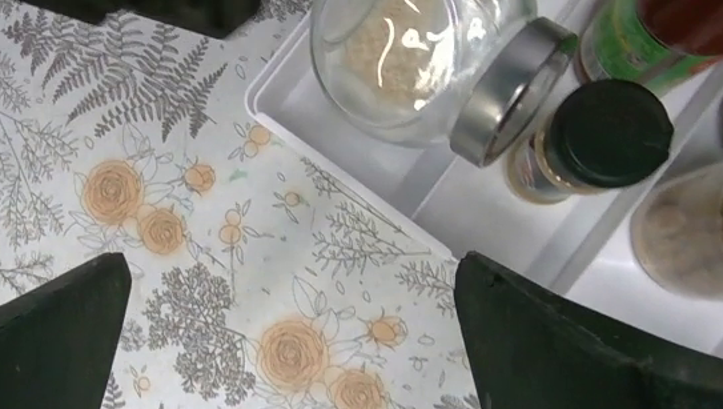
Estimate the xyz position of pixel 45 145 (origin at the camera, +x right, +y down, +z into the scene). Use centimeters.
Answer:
(-20.1, -3.7, 34.4)

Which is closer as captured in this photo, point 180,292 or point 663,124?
point 663,124

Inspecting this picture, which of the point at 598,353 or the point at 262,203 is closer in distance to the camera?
the point at 598,353

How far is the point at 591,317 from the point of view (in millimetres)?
104

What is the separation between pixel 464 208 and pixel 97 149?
0.22 metres

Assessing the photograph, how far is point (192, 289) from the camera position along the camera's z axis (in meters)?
0.33

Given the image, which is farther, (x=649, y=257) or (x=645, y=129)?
(x=649, y=257)

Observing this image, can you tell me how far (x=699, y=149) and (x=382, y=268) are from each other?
17.7 centimetres

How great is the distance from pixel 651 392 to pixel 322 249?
0.26 meters

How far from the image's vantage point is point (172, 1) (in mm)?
127

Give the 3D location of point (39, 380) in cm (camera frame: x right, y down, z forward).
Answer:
(-5.6, 3.1, 9.4)

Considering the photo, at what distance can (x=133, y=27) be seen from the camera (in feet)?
1.14

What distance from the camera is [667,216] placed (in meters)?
0.28

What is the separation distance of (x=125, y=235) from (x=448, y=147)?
19.7 cm

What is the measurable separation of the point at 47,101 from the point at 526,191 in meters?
0.29

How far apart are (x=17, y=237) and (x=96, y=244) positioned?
0.179 feet

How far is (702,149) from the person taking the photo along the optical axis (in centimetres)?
32.2

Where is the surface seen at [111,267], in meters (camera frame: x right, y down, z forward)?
(-0.060, 0.015, 0.132)

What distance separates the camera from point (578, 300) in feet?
1.04

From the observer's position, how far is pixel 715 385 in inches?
2.73

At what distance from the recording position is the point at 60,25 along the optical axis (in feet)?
1.15

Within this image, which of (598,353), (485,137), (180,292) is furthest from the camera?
(180,292)

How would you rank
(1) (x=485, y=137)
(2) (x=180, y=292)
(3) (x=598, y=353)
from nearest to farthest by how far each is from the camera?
(3) (x=598, y=353) → (1) (x=485, y=137) → (2) (x=180, y=292)
